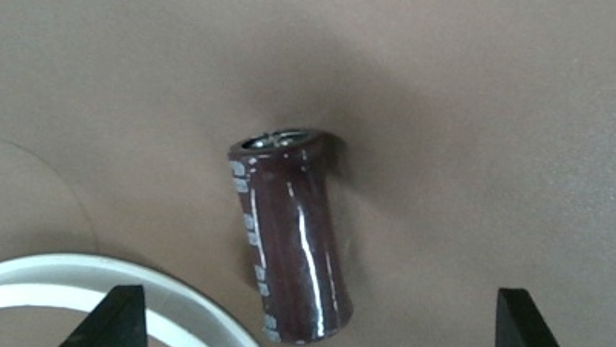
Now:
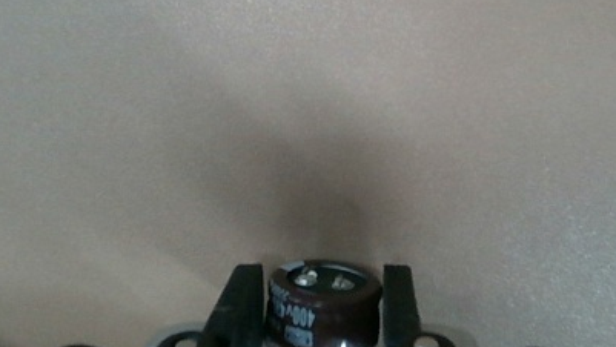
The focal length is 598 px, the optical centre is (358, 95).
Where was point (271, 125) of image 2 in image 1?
[326, 41]
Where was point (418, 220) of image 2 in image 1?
[463, 114]
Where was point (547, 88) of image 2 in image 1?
out of view
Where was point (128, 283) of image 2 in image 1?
[216, 188]
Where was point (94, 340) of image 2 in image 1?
[193, 238]
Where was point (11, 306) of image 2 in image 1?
[121, 215]
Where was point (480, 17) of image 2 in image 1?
out of view
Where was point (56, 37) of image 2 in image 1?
out of view
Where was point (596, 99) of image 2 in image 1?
out of view
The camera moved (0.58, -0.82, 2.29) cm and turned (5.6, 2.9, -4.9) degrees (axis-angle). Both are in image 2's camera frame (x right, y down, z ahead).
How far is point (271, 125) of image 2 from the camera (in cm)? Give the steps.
In image 1: (326, 41)
Lens distortion: small
Corrected for the turn = (326, 41) rotated by (-5.6, -2.9, 4.9) degrees = (298, 96)
Parallax in y = 96 - 125 = -29 px
Pixels from centre = 96 - 95 = 1 px
Depth = (focal length · move down - pixels from centre · move ahead) / parallax = (598 · (-0.82) - 1 · 2.29) / (-29) = (-490.36 - 2.29) / (-29) = -492.65 / (-29) = 17.0 cm
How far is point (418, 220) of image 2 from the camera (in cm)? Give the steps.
In image 1: (463, 114)
Lens distortion: small
Corrected for the turn = (463, 114) rotated by (-5.6, -2.9, 4.9) degrees = (428, 180)
Parallax in y = 180 - 220 = -40 px
Pixels from centre = 180 - 95 = 85 px
Depth = (focal length · move down - pixels from centre · move ahead) / parallax = (598 · (-0.82) - 85 · 2.29) / (-40) = (-490.36 - 194.65) / (-40) = -685.01 / (-40) = 17.1 cm
